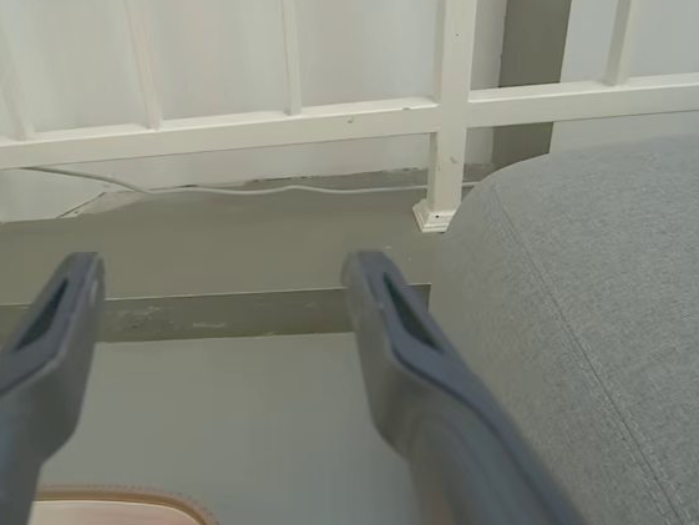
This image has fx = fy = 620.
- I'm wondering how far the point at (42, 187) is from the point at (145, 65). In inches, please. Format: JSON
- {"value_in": 16.1}
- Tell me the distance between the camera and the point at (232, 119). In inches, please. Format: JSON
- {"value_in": 32.4}
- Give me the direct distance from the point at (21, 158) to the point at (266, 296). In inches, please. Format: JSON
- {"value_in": 16.1}
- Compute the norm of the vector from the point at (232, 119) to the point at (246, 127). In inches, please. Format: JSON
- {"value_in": 1.1}
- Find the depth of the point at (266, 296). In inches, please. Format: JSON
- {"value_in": 31.8}
